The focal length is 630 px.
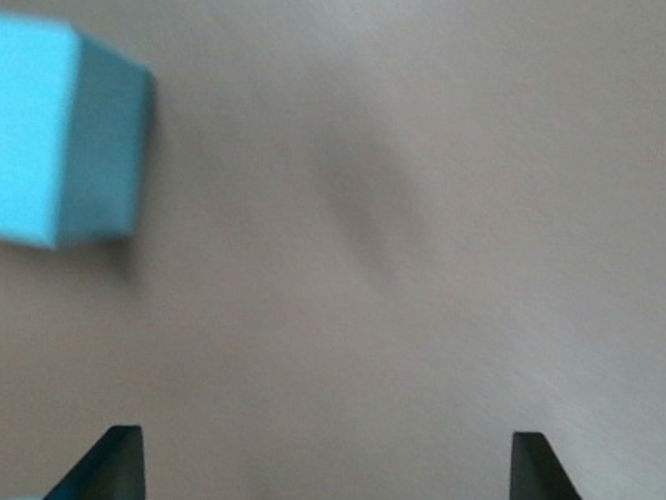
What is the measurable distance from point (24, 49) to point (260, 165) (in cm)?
8.7

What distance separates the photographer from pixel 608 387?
0.238 metres

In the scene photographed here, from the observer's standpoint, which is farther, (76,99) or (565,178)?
(565,178)

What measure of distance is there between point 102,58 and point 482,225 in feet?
0.469

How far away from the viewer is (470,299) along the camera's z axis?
23.7 centimetres

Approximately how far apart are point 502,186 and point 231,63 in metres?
0.111

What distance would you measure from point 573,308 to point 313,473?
0.394 feet

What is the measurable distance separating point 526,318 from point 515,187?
0.165ft

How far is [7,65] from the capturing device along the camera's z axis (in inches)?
7.01

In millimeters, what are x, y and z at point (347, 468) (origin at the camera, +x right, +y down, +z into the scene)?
(6, 86, 249)

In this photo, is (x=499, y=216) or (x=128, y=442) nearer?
(x=128, y=442)

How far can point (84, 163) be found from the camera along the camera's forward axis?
0.199m

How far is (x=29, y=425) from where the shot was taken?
0.255m

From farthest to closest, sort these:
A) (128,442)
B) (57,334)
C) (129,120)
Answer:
1. (57,334)
2. (129,120)
3. (128,442)

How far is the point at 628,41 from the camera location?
8.71 inches

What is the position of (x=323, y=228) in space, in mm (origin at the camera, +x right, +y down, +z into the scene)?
(-3, -8, 237)

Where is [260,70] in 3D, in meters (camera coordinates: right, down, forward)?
(-0.027, -0.067, 0.231)

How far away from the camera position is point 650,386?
0.237 metres

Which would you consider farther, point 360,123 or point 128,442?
point 360,123

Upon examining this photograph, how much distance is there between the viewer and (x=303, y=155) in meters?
0.234

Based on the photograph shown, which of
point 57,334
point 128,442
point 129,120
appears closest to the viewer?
point 128,442

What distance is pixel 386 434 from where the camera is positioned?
0.246m

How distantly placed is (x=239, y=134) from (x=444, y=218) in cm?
8.3
